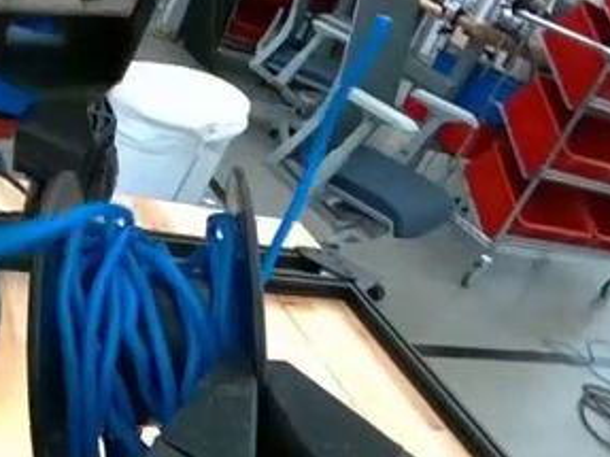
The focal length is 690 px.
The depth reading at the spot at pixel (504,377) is two hundred sixty-eight centimetres.
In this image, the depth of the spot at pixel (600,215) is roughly three hundred sixty-three centimetres.
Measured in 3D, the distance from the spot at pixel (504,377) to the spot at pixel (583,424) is thirty-one centimetres.
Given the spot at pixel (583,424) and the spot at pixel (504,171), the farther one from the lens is the spot at pixel (504,171).
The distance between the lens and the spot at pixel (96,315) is eleven centimetres.
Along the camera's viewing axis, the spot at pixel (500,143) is three hundred thirty-seven centimetres out.
